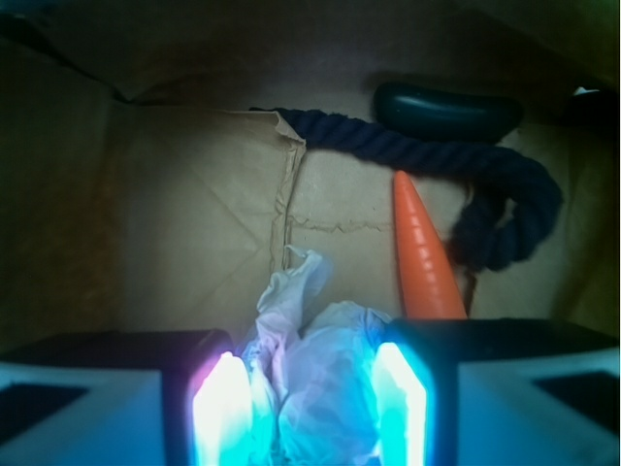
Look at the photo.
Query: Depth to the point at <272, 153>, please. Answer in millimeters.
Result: 179 millimeters
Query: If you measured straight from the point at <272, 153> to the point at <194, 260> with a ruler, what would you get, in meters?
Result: 0.074 meters
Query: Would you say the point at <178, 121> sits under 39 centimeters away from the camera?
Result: yes
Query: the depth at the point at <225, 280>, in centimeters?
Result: 17.6 centimeters
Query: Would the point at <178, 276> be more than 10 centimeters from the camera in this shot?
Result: yes
